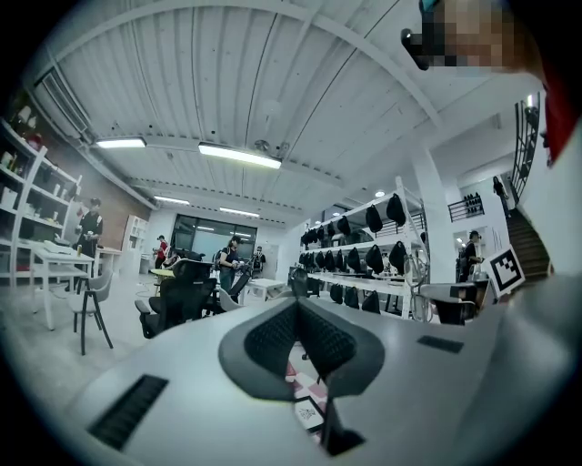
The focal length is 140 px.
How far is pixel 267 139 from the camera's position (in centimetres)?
179.9

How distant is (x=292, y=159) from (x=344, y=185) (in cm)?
117.7

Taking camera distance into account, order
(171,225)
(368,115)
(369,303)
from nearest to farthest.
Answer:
1. (369,303)
2. (368,115)
3. (171,225)

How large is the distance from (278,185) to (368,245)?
94.76 inches

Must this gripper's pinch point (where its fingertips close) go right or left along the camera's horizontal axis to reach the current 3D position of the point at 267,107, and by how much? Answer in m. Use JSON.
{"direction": "left", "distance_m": 0.253}

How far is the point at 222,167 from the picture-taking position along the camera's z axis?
243.7 centimetres

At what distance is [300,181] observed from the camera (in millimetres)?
2851

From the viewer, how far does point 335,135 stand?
1.623 meters

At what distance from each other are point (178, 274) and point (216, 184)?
293.2 centimetres

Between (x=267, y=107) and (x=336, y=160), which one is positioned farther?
(x=336, y=160)

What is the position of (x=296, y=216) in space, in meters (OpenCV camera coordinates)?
(0.102, -0.471, 4.345)

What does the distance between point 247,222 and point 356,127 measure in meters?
4.158

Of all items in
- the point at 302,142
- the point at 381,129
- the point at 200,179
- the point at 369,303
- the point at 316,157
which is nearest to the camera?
the point at 369,303

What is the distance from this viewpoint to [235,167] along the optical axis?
2446 millimetres

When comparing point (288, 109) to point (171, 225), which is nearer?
point (288, 109)

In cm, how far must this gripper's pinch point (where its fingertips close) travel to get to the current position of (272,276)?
479.0

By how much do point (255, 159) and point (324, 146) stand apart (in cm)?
104.7

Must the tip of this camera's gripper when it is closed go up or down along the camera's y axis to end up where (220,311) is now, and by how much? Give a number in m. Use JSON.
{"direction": "down", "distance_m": 1.102}

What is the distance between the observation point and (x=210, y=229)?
4241 millimetres

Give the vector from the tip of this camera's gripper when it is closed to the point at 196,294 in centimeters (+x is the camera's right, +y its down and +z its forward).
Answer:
(-78.8, 46.5, 81.3)

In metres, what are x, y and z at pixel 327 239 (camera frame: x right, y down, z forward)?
(0.588, 0.151, 2.256)

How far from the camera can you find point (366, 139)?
159.0 cm

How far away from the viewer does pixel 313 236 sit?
233.9cm

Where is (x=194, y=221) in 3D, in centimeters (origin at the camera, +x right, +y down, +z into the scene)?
(-337.0, -31.6, 408.9)

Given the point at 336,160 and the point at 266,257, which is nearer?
the point at 336,160

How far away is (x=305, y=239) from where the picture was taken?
2559 millimetres

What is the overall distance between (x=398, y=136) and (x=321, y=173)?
55.74 inches
